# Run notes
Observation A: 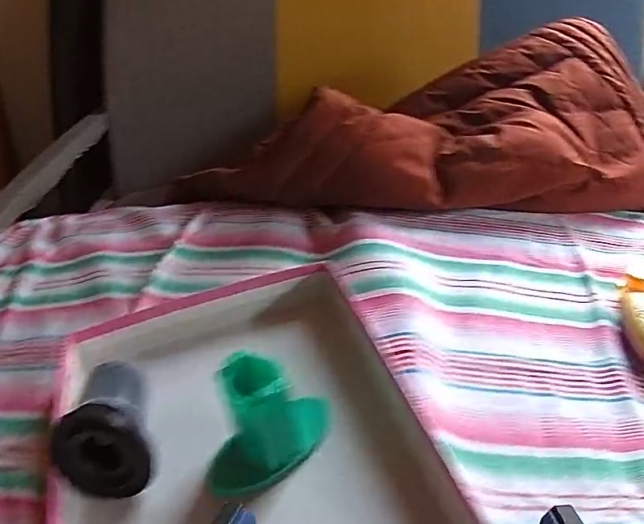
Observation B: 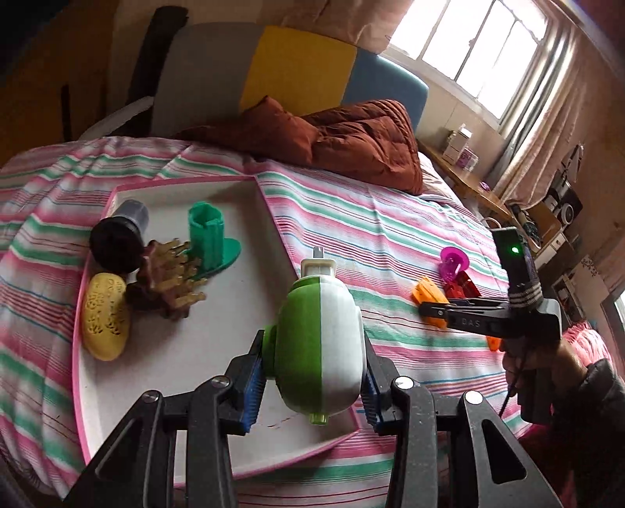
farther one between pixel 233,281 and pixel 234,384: pixel 233,281
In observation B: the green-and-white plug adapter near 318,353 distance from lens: 8 centimetres
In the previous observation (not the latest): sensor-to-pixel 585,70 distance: 55 centimetres
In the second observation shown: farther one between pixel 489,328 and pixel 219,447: pixel 489,328
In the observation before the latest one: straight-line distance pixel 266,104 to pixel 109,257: 62 centimetres
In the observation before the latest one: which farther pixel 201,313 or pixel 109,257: pixel 109,257
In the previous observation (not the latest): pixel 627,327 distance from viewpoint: 30 centimetres
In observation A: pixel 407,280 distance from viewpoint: 35 centimetres
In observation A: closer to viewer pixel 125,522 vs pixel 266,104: pixel 125,522
